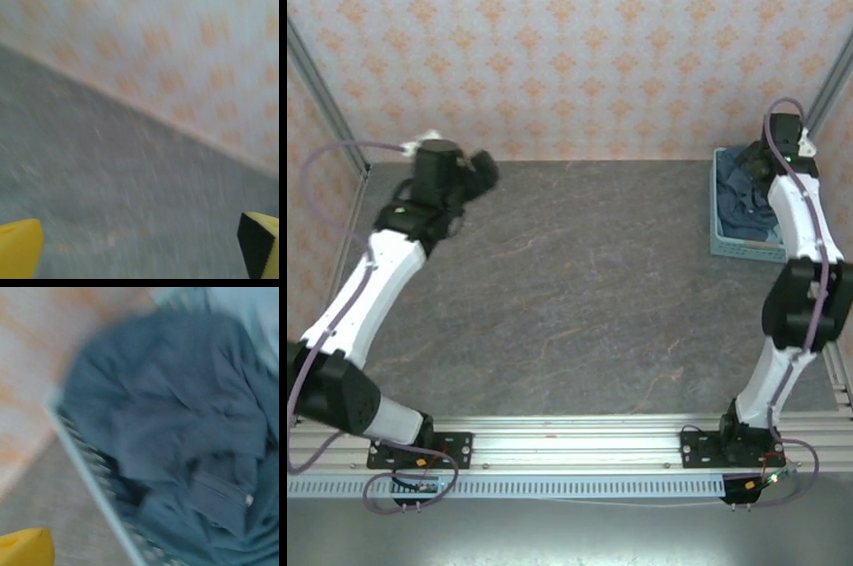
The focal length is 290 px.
Ranking point <242, 296> and point <56, 309> by distance from the camera, which comes out farther?
Answer:
Point <56, 309>
Identify whichever of point <239, 493> and point <186, 368> lies farther from the camera.
Answer:
Point <186, 368>
How far are the slate-blue t-shirt at <209, 449> and point <242, 296> from each other?
Answer:
Approximately 12.0 cm
